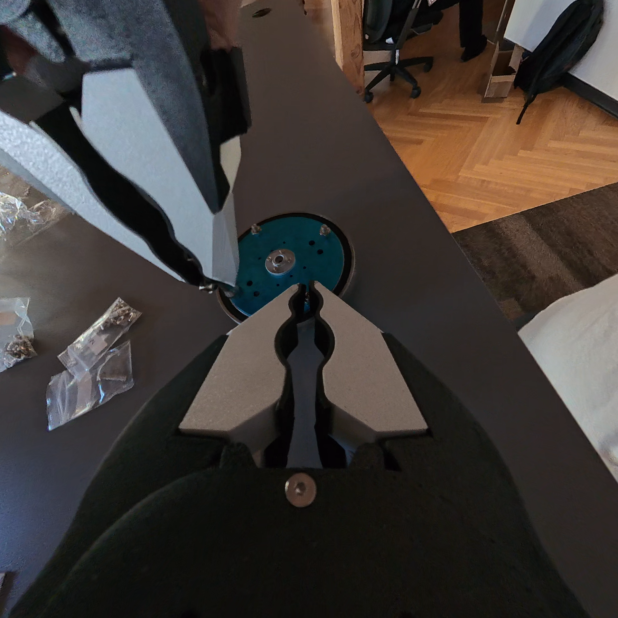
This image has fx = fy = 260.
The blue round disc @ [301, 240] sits 17.4 centimetres from the camera.
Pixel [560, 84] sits 190.7 centimetres from the camera.
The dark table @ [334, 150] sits 25.3 centimetres from the camera.
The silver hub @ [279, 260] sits 17.0 centimetres from the camera.
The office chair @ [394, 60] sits 218.4 centimetres from the camera.
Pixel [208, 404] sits 7.1 centimetres from the camera.
